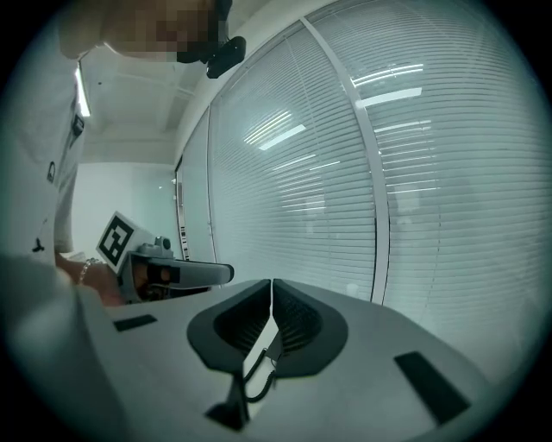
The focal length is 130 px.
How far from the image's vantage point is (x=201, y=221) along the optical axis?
107.6 centimetres

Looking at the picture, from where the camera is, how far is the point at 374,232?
32.1cm

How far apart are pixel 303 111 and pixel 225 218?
0.72m

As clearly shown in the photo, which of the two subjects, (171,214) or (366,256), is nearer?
(366,256)

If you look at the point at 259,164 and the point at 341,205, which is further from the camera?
the point at 259,164

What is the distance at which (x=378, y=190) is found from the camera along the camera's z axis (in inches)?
10.88

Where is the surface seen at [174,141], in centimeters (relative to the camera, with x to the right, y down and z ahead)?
(-212.6, -162.7, 205.7)

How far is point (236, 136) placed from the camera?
0.69 m

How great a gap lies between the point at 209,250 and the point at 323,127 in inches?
44.94

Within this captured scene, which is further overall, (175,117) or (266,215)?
(175,117)

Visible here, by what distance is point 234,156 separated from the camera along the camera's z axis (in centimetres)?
70.6

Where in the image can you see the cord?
(264,391)

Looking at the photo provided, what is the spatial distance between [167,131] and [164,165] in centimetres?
77.9

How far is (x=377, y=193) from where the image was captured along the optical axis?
10.99 inches

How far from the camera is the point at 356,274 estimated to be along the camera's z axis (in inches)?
14.23

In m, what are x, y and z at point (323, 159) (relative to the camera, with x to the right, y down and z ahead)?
(0.155, -0.202, 0.402)

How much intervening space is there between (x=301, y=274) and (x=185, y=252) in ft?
8.73

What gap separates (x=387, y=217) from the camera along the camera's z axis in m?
0.27
